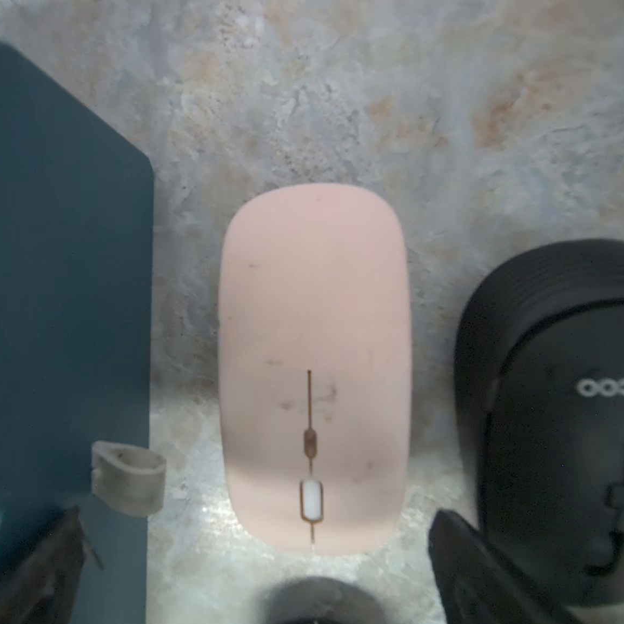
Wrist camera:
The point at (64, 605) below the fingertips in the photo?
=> Yes.
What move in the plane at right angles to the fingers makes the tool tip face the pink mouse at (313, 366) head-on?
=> Right: 1 centimetre / up: 3 centimetres.
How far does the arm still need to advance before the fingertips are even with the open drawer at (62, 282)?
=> 2 centimetres.
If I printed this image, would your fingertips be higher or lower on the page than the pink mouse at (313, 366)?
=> The fingertips are lower in the image.
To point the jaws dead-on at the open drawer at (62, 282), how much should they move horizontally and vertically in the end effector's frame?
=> Left: 5 centimetres / up: 6 centimetres.
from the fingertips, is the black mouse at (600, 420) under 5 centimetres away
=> No.
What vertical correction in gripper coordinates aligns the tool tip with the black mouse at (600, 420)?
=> You'd move 3 centimetres up.
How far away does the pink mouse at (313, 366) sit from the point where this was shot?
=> 10 centimetres.
